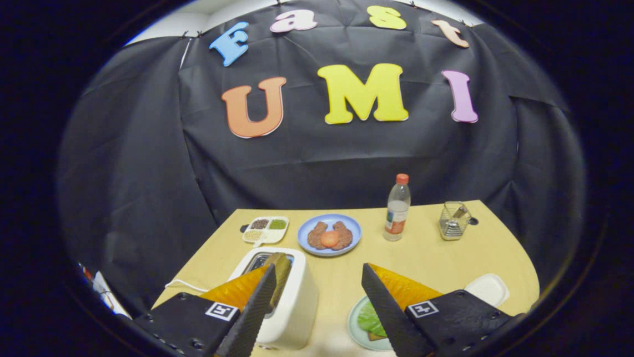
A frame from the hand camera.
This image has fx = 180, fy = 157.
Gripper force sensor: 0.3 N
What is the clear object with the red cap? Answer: A plastic bottle
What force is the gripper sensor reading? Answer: The gripper force sensor reads 0.3 N.
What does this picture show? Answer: A robot gripper reaches over a light wooden table set with food and kitchen items, in front of a black curtain with colorful letters.
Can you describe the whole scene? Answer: A gripper with two orange and black fingers is held over a light wood table with a white toaster, plates of food, a sectioned dish and a bottle. Behind the table hangs a black cloth decorated with colorful letters that spell "Fast UMI".
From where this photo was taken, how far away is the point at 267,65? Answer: 0.641m
